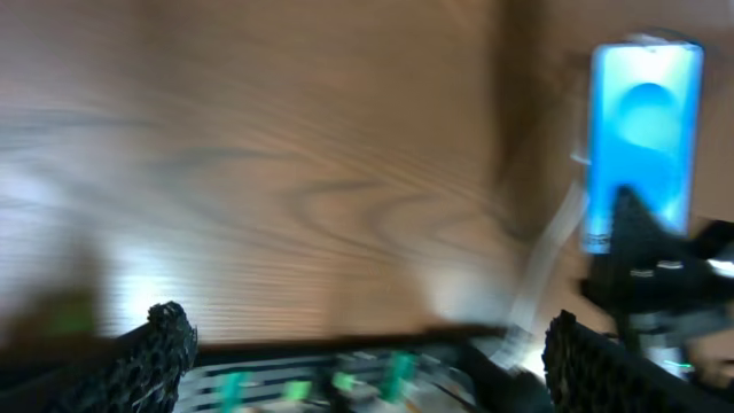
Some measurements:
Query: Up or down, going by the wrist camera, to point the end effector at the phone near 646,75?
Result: up
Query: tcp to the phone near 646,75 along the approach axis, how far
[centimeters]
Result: 21.4 cm
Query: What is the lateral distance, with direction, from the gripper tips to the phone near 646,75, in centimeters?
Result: right by 20.1 cm
